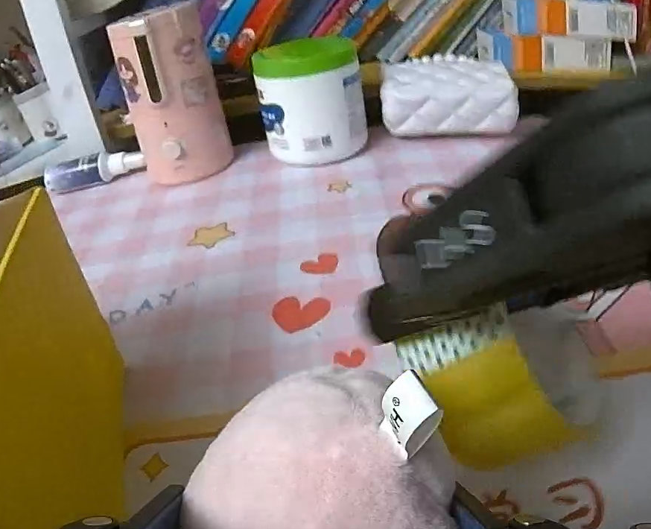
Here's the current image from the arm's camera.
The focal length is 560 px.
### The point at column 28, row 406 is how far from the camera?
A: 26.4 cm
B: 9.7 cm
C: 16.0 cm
C: 16.0 cm

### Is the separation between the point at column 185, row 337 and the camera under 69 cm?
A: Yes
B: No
A: Yes

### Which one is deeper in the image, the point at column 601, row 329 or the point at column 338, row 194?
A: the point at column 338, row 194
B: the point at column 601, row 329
A: the point at column 338, row 194

